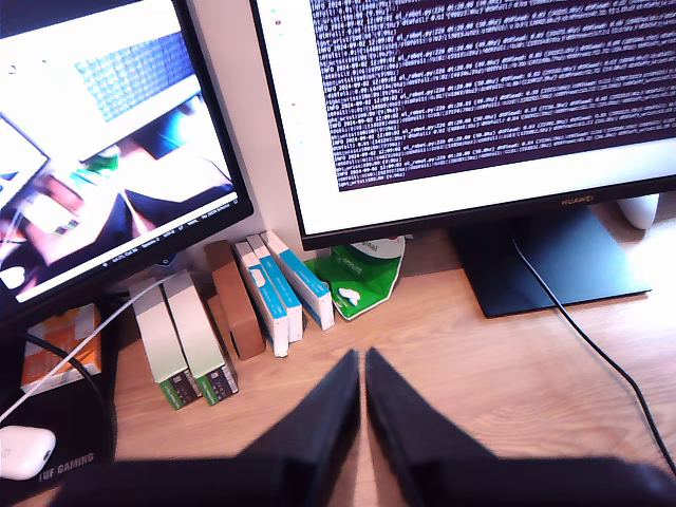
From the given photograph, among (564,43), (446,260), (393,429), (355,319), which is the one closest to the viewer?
(393,429)

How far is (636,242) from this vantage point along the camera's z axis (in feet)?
1.955

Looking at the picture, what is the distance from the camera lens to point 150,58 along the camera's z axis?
39.3cm

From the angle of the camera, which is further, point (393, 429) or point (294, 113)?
point (294, 113)

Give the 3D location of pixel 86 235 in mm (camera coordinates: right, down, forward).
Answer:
(-235, -25, 427)

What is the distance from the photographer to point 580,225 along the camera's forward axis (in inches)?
24.44

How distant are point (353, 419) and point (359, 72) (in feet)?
1.127

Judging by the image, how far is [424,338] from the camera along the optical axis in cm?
52.4

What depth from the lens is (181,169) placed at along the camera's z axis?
458 mm

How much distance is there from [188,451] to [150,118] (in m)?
0.308

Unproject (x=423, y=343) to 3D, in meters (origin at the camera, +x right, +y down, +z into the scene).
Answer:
(0.079, 0.089, 0.519)

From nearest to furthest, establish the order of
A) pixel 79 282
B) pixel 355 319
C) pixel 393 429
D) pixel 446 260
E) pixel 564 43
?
pixel 393 429 → pixel 564 43 → pixel 79 282 → pixel 355 319 → pixel 446 260

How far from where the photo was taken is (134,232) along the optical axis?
1.492 feet

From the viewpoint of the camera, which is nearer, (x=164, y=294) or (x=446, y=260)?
(x=164, y=294)

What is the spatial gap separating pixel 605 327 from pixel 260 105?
1.428ft

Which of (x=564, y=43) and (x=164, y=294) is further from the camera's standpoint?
(x=164, y=294)

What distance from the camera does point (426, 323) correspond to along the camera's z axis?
0.540 metres

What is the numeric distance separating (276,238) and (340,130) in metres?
0.228

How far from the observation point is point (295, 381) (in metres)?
0.502

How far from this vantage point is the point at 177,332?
50.6 centimetres

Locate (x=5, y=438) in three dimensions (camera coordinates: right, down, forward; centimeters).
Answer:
(-31.9, 16.4, 44.3)

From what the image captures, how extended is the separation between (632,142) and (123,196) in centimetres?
47.4

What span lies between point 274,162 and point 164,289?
0.198 metres
